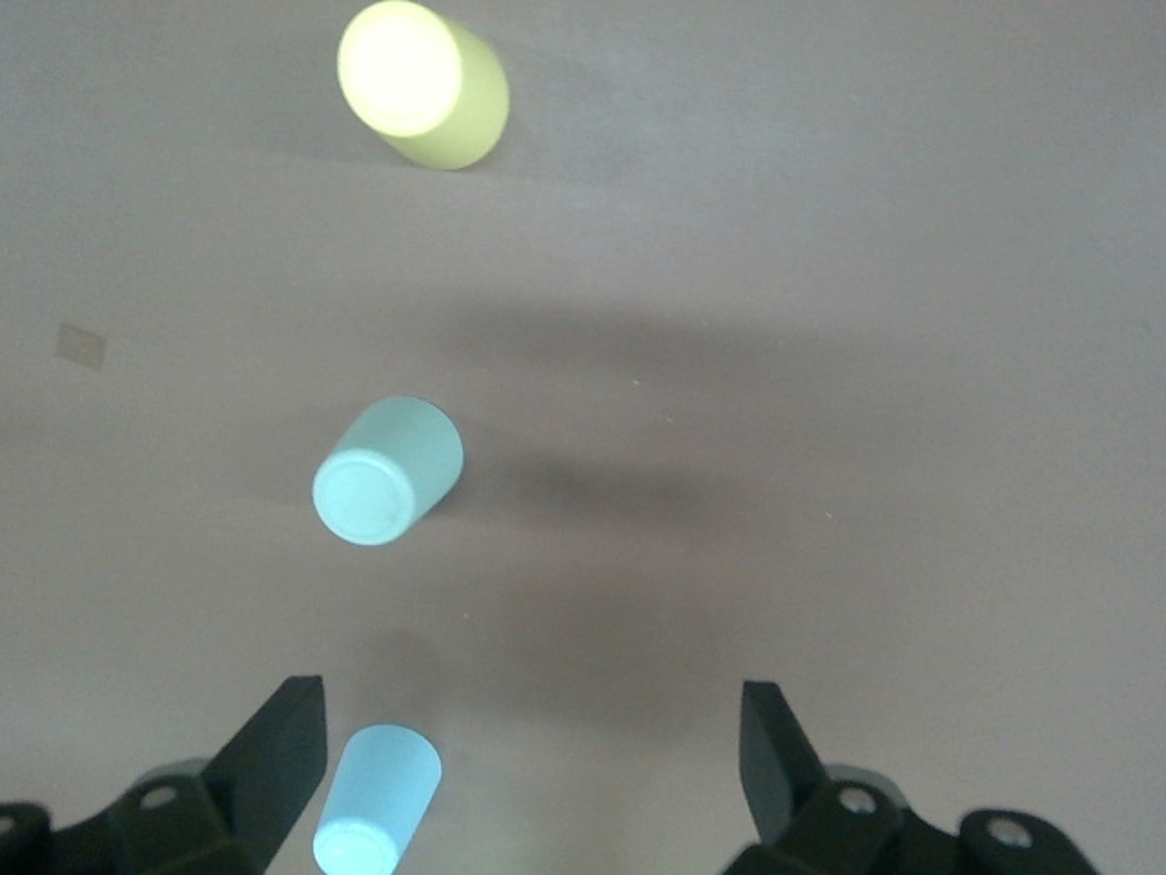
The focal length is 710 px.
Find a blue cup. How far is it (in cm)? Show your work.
Location: (378, 802)
Endpoints: (331, 788), (422, 821)
Size in pixels = sqrt((422 - 331)**2 + (821 - 788)**2) = 97 px
Actual size ~ 6.7 cm
Depth = focal length * actual size / size in pixels = 710 * 6.7 / 97 = 49.0 cm
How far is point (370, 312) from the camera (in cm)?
43.2
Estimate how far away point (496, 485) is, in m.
0.463
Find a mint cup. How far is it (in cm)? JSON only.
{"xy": [385, 471], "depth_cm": 37.1}
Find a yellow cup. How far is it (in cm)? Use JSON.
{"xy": [421, 82], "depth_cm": 31.5}
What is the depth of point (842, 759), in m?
0.516
